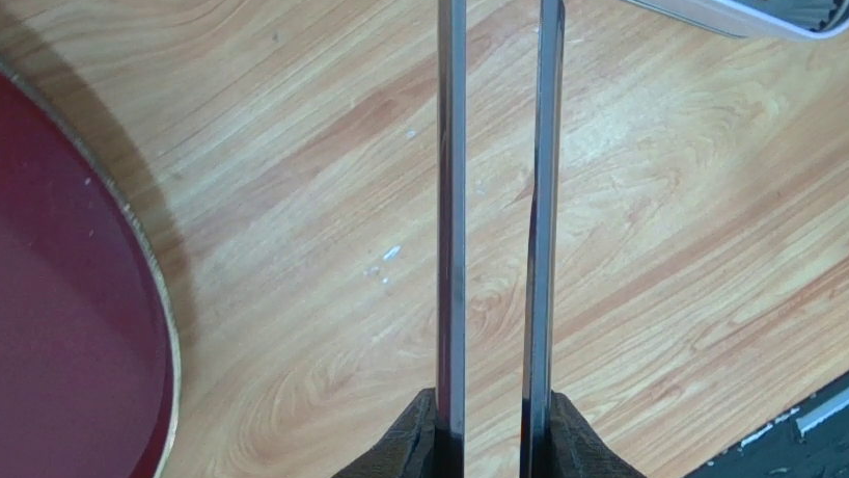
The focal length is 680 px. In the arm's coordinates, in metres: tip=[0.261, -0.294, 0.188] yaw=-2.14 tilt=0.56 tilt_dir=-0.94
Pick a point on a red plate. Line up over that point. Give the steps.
Red plate: at (1, 365)
Where the gripper would land: (414, 233)
Offset right in the picture: about -0.183 m
Offset up in the picture: about -0.050 m
Picture right, in the arm's axes = (cos(yaw), sin(yaw)) = (cos(-2.14), sin(-2.14)) = (-0.539, -0.842)
Picture up, in the arm's axes = (-sin(yaw), cos(yaw)) = (0.842, -0.539)
Move = offset right * picture right + offset up * picture up = -0.183 * (-0.539, -0.842) + (-0.050) * (0.842, -0.539) = (0.057, 0.181) m
Target = tip + move = (0.261, -0.294) + (0.057, 0.181) = (0.318, -0.113) m
Distance to move = sqrt(0.057^2 + 0.181^2) = 0.190 m
Lined up to begin with (within 0.02 m)? 0.190 >= 0.02, so no
